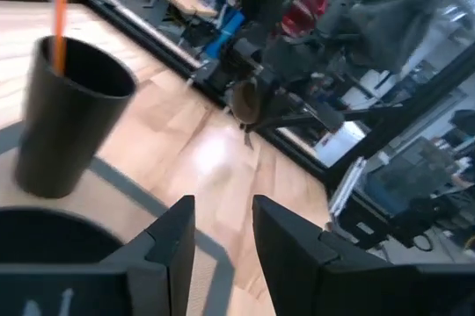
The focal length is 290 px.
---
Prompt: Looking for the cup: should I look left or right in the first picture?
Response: Left

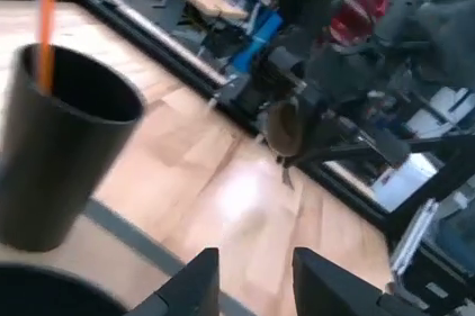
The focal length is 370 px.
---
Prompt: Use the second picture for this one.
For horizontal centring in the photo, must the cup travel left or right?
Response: Right

